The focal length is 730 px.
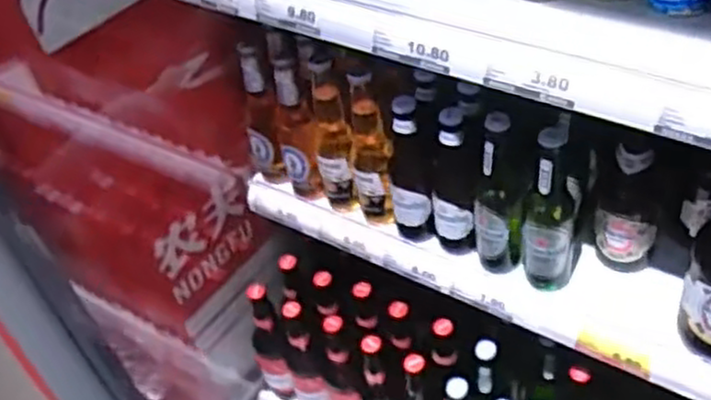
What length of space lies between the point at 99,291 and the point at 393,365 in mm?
621

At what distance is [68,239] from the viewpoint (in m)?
1.42

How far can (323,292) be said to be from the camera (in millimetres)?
1213

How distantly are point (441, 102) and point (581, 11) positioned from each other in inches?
8.99

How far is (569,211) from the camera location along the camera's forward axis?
31.87 inches

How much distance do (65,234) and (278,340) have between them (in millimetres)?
477

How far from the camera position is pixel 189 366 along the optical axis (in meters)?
1.49

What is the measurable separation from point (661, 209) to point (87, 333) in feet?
2.64

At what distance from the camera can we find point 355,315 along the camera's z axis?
1193mm

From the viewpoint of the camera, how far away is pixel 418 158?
90.3 cm

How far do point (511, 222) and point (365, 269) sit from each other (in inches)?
14.21

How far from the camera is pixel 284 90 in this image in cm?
96.2

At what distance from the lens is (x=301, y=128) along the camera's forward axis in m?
1.01

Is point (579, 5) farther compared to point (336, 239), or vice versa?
point (336, 239)

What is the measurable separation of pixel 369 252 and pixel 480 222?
20.1 centimetres

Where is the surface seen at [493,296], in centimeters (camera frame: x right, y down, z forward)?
(17.9, 12.3, 92.7)

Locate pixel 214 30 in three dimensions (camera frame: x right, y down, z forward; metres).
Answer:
(-0.183, -0.226, 0.990)

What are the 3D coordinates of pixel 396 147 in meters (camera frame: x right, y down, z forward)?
(0.054, -0.065, 0.900)

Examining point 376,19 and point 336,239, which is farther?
point 336,239

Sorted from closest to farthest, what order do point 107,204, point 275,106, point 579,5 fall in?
point 579,5
point 275,106
point 107,204

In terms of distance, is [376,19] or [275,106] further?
[275,106]

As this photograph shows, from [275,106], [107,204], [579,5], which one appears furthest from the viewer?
[107,204]

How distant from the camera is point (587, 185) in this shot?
0.91 m
